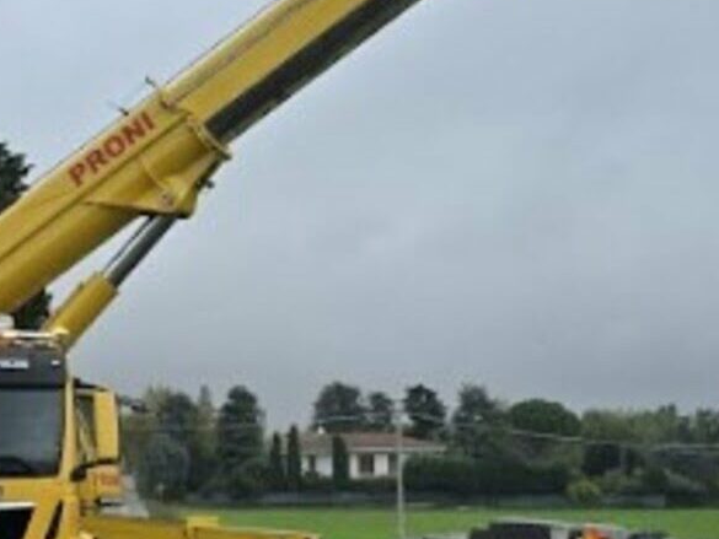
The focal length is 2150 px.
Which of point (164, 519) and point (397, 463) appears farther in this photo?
point (397, 463)

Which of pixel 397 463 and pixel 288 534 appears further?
pixel 397 463

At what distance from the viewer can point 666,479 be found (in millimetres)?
71056

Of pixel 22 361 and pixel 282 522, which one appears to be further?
pixel 282 522

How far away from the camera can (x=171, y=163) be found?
2081 centimetres

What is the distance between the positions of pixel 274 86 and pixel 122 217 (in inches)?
77.7

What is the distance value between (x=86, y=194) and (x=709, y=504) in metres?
52.8

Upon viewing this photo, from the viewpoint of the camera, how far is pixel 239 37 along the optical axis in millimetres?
20688

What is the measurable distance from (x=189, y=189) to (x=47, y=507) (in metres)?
3.96

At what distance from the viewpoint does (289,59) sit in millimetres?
20480

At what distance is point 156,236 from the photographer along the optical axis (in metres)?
21.2

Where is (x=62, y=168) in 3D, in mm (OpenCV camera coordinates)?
(-2898, -981, 20830)

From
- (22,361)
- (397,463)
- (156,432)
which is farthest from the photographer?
(156,432)

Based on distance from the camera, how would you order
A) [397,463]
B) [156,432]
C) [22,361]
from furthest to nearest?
1. [156,432]
2. [397,463]
3. [22,361]

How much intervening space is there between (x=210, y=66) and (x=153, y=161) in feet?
3.53

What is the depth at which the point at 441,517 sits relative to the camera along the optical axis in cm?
6599

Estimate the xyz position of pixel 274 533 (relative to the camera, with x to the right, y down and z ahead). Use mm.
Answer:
(-739, 2300, 18748)

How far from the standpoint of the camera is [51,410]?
60.9 ft

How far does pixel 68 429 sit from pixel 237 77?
4.06 m

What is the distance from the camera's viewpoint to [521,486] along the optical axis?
241 ft

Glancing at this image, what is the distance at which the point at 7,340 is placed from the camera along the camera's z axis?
18795 millimetres

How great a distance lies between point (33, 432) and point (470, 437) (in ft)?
204

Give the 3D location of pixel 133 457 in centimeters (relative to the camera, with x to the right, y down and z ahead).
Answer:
(-285, 237, 2706)
